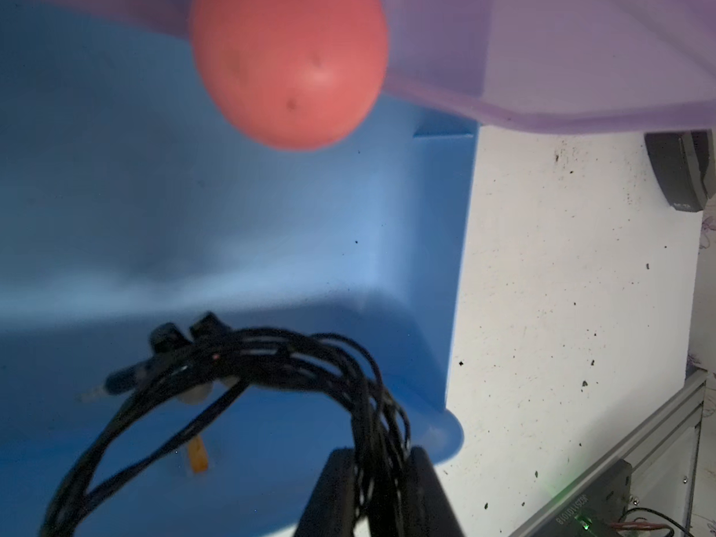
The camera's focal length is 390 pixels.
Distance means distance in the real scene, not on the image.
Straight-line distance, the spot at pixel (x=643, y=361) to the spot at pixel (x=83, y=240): 47.8 cm.
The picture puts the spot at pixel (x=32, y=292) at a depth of 13.3 cm.
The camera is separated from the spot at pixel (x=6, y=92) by 11.5 cm.
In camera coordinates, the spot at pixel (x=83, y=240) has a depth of 13.5 cm.
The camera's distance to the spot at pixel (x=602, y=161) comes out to 29.1 cm.
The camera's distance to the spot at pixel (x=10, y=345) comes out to 13.3 cm.
